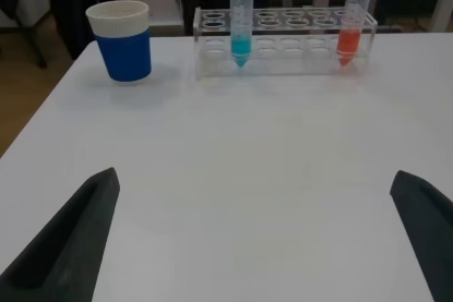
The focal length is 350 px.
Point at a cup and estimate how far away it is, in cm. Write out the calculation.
Location: (118, 17)
Edges: (98, 42), (149, 39)
Apparent size = √((149 - 98)² + (42 - 39)²) = 51 px
Actual size ≈ 6.4 cm
Depth = focal length · actual size / apparent size = 350 · 6.4 / 51 = 43.9 cm
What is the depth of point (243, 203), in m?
0.316
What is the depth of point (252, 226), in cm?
29.6
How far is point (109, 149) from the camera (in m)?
0.377
